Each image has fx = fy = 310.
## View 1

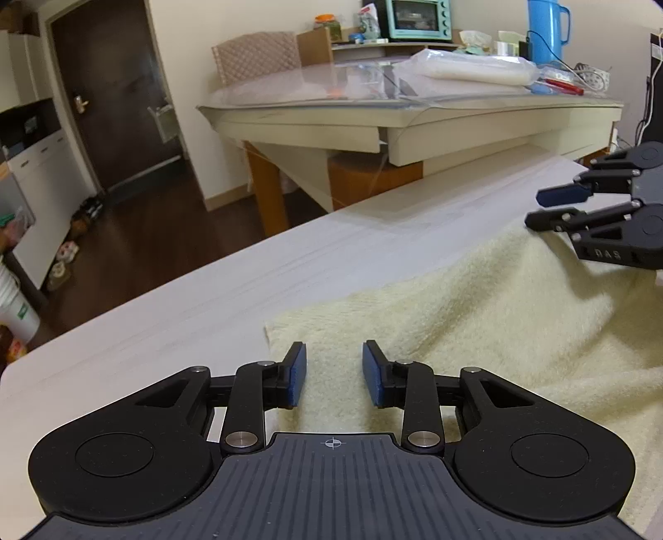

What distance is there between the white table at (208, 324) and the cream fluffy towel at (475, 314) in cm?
approx. 17.8 cm
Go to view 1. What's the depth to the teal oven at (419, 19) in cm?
approx. 125.0 cm
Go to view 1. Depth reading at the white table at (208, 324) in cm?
approx. 20.6 cm
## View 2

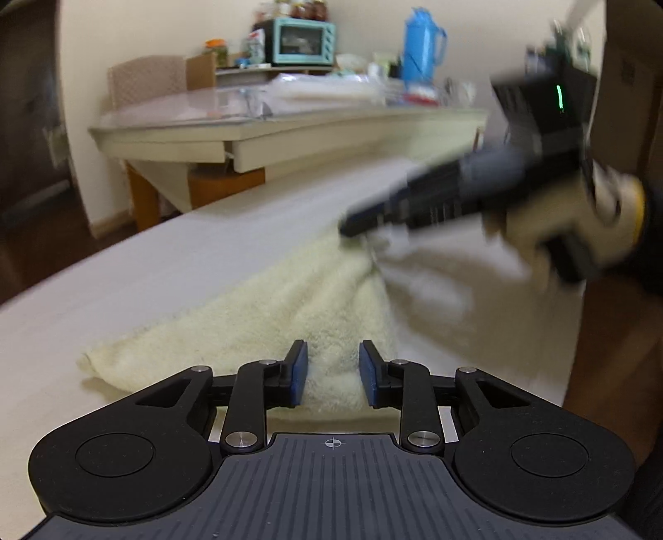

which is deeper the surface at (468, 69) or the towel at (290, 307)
the surface at (468, 69)
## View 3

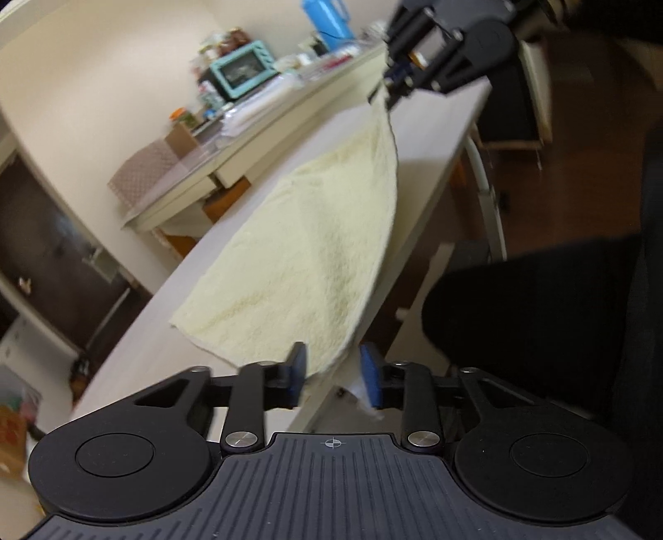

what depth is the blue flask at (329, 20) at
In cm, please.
approx. 93.5 cm
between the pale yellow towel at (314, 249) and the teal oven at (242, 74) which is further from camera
the teal oven
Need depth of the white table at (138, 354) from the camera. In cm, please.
approx. 33.1 cm
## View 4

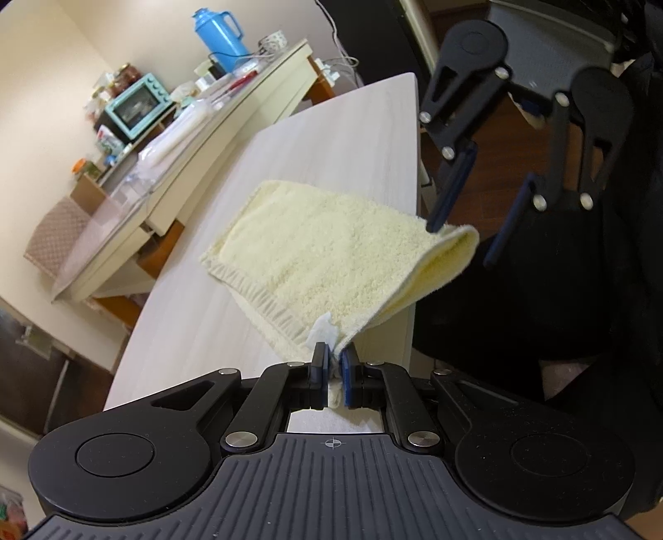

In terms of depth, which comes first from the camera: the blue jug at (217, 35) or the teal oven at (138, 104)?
the blue jug
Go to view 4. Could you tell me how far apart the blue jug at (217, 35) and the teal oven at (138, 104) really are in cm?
approx. 94.5 cm
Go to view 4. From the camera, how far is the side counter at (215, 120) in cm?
approx. 53.2 cm
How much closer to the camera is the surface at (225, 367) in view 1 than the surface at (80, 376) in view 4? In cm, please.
169.0 cm
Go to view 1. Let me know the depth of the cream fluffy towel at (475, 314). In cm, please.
approx. 17.1 cm
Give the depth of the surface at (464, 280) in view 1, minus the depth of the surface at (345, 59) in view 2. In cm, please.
-88.4 cm
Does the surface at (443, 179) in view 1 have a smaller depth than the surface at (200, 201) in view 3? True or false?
true
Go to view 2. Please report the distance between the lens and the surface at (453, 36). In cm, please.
approx. 101.8 cm
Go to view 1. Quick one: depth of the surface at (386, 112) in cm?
approx. 24.9 cm
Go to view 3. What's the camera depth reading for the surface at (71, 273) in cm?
approx. 230.5 cm
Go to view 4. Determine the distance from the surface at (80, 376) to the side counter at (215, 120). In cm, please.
approx. 260.7 cm
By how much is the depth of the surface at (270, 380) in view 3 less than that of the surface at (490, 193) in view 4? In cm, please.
91.3 cm
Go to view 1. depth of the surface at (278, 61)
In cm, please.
approx. 127.0 cm
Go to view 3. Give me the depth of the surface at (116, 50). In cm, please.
approx. 120.6 cm
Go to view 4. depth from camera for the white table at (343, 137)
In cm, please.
approx. 37.5 cm
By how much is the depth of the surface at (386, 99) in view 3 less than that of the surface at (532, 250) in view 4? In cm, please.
7.0 cm
